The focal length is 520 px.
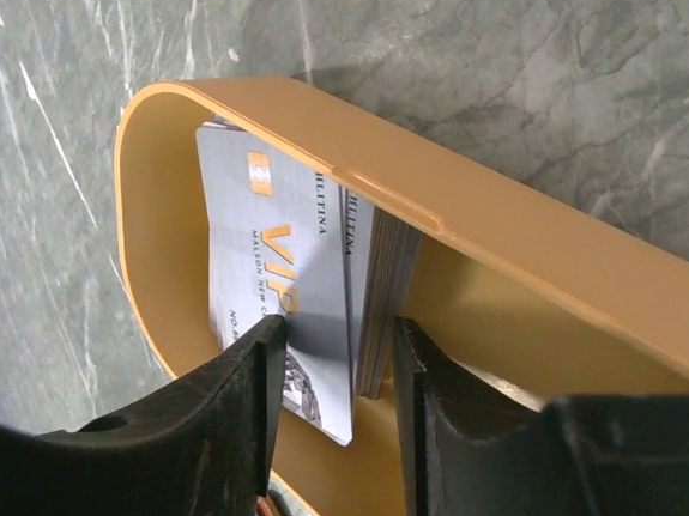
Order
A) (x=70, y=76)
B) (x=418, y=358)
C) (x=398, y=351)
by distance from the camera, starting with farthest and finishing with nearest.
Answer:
(x=70, y=76), (x=398, y=351), (x=418, y=358)

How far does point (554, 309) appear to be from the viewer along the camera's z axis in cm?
12.2

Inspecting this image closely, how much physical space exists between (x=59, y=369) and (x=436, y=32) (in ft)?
1.40

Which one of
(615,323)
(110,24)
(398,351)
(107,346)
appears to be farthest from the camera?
(107,346)

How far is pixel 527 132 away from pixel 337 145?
0.04m

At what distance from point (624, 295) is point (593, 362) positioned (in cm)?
4.6

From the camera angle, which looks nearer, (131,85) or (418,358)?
(418,358)

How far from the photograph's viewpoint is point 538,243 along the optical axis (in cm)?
8.9

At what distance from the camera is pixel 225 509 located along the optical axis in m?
0.09

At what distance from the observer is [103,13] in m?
0.22

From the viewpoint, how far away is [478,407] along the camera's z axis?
81mm

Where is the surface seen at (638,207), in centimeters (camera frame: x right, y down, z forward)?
(6.1, -1.1, 10.6)

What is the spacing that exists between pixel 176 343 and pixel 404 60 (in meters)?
0.12

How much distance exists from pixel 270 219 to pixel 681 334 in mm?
98

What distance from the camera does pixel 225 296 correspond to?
0.546 feet

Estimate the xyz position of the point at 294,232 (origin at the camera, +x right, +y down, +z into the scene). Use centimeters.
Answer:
(-1.3, -0.7, 13.6)

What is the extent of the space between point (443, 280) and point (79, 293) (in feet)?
0.93

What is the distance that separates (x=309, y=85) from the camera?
0.478 feet

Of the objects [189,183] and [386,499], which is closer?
[386,499]

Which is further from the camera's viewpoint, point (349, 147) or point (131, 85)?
point (131, 85)

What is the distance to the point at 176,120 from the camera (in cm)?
14.8

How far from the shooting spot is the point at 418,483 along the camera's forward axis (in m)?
0.09

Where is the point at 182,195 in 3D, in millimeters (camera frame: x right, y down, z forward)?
(-53, -21, 173)
